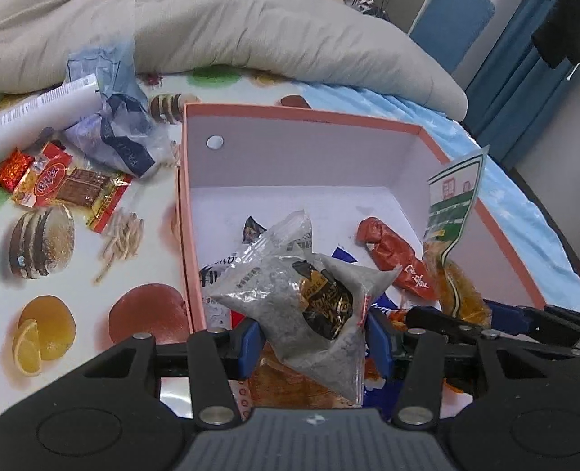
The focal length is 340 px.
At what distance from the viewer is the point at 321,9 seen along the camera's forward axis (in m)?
0.723

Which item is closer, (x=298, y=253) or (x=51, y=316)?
(x=298, y=253)

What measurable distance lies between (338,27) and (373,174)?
0.426 meters

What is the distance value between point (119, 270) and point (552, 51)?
4.946 feet

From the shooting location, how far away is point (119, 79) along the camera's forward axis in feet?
1.333

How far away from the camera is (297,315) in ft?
0.466

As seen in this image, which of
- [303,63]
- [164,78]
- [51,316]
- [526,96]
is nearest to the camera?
[51,316]

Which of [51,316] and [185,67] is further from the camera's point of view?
[185,67]

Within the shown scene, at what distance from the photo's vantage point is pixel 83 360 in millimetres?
243

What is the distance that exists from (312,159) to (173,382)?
11.78 inches

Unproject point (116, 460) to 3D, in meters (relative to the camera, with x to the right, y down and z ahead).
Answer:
(-0.031, 0.039, 0.043)

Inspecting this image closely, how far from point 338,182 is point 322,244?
0.109 metres

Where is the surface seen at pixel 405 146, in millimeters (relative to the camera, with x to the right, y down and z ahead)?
(157, -123, 433)

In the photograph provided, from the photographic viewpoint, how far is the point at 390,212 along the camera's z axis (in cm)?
46.2

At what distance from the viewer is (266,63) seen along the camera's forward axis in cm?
58.8

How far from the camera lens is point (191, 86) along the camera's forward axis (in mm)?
541

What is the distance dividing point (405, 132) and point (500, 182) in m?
0.386

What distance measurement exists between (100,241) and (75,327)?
99 mm

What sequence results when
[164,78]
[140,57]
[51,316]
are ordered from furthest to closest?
1. [164,78]
2. [140,57]
3. [51,316]

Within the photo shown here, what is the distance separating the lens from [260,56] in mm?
575

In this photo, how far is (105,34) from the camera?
1.385 ft

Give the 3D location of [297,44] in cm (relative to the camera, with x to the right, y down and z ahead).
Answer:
(0.8, -37.6, 58.9)

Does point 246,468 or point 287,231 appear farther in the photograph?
point 287,231
